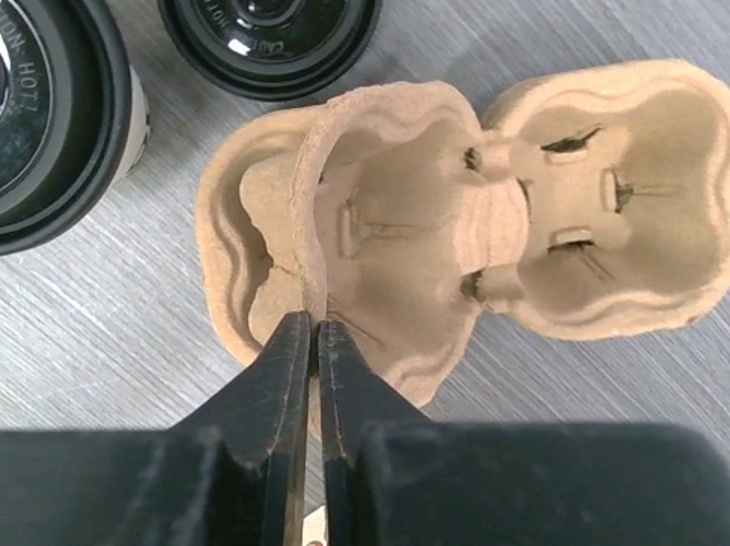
Query: Let me check the distance from pixel <209, 214> to pixel <613, 399>.
a: 498 millimetres
b: 2224 millimetres
c: 235 millimetres
d: 1052 millimetres
Result: c
Query: For pixel <115, 9> and pixel <209, 214>, whose distance to the camera is larger?
a: pixel <115, 9>
b: pixel <209, 214>
Result: a
Query: What's the depth to pixel <118, 206>?
a: 568 millimetres
b: 1241 millimetres
c: 260 millimetres
Result: c
Query: I want to know how far pixel <592, 530> is from the camera.
a: 32 millimetres
b: 53 millimetres
Result: a
Query: Compare pixel <613, 399> with pixel <512, 447>: which one is closer to the camera?
a: pixel <613, 399>
b: pixel <512, 447>
Result: b
